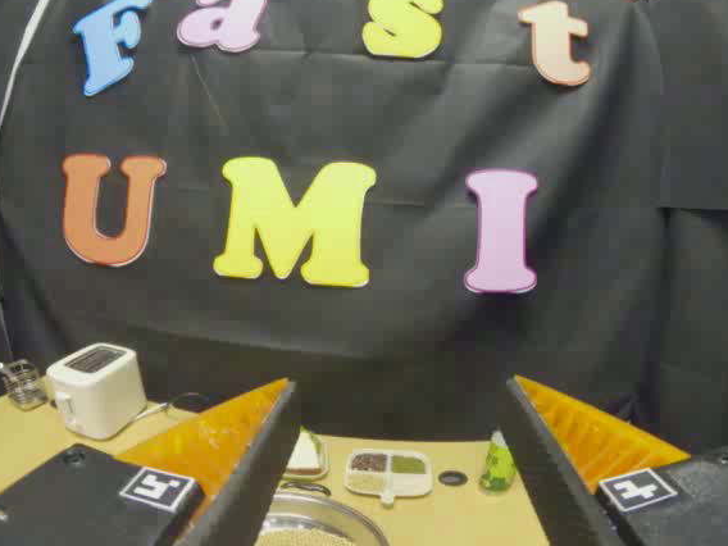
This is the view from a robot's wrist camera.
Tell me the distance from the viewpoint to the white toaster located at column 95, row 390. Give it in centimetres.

63.1 centimetres

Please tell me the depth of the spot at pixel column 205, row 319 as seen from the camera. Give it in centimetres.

92.5 centimetres

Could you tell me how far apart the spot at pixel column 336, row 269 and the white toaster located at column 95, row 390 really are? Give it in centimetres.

59.8 centimetres

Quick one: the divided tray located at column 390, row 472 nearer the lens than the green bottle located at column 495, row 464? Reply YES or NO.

NO

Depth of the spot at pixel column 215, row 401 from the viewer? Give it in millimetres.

947 millimetres

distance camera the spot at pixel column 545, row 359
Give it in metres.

0.918 metres

